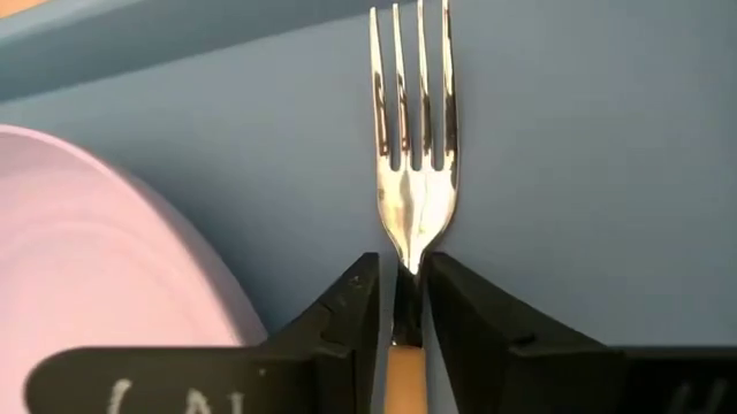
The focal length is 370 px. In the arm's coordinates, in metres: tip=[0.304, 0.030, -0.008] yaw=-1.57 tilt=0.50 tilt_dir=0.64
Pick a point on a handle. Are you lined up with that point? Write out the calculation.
Handle: pixel (403, 391)
Spot straight below the gripper: (406, 275)
Gap right in the picture ≈ -0.001 m
Gap up in the picture ≈ -0.034 m
Picture right, in the arm's axes = (cos(yaw), sin(yaw)) = (cos(-1.57), sin(-1.57)) = (0.001, -1.000)
Picture up, in the arm's axes = (-sin(yaw), cos(yaw)) = (1.000, 0.001)
Move = gap right × picture right + gap up × picture up = -0.001 × (0.001, -1.000) + (-0.034) × (1.000, 0.001) = (-0.034, 0.001) m
Target = tip + move = (0.304, 0.030) + (-0.034, 0.001) = (0.270, 0.031) m
Distance to move = √((-0.034)² + 0.001²) = 0.034 m
Lined up (within 0.02 m)? 0.034 ≥ 0.02, so no
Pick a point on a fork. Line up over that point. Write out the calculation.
Fork: pixel (416, 190)
Spot straight below the gripper: (406, 275)
Gap right in the picture ≈ 0.003 m
Gap up in the picture ≈ 0.025 m
Picture right, in the arm's axes = (cos(yaw), sin(yaw)) = (cos(-1.57), sin(-1.57)) = (0.001, -1.000)
Picture up, in the arm's axes = (-sin(yaw), cos(yaw)) = (1.000, 0.001)
Move = gap right × picture right + gap up × picture up = 0.003 × (0.001, -1.000) + 0.025 × (1.000, 0.001) = (0.025, -0.003) m
Target = tip + move = (0.304, 0.030) + (0.025, -0.003) = (0.329, 0.027) m
Distance to move = √(0.025² + (-0.003)²) = 0.025 m
Lined up already (within 0.02 m)? 0.025 ≥ 0.02, so no
